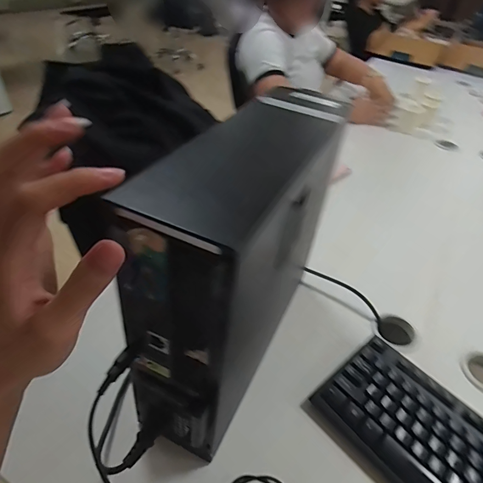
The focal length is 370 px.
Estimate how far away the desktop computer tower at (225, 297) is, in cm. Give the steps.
Edge pixels: (309, 90), (141, 424)
Physical size ≈ 37.5 cm
Size in pixels = sqrt((309 - 141)^2 + (424 - 90)^2) = 374 px
Distance = focal length * physical size / size in pixels = 370 * 37.5 / 374 = 37.1 cm
